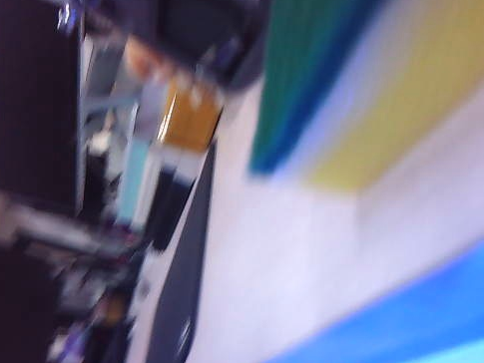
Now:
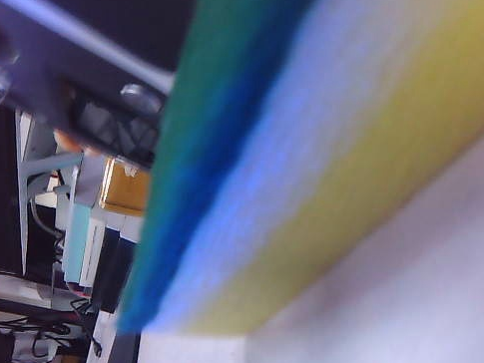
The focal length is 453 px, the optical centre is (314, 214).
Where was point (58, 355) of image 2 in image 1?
[104, 297]
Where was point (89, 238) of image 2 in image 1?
[145, 175]
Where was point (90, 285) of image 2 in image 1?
[141, 224]
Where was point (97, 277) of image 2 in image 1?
[150, 214]
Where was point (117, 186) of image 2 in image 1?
[177, 121]
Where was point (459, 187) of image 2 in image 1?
out of view
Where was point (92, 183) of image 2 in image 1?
[150, 120]
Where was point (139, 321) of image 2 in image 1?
[274, 158]
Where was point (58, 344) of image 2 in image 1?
[106, 284]
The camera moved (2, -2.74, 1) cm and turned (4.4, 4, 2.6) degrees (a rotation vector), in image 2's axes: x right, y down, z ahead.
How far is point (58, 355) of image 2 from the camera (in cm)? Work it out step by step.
In image 1: (104, 297)
Lens distortion: small
Without the rotation = (104, 297) rotated by (-4.4, -4, -2.6) degrees = (65, 348)
Shift in x = 65 - 58 = 7 px, too small to triangulate
Depth by eye ≈ 142.8 cm
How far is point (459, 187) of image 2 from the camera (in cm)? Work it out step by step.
In image 1: out of view, so can't triangulate
Depth by eye ≈ 5.6 cm
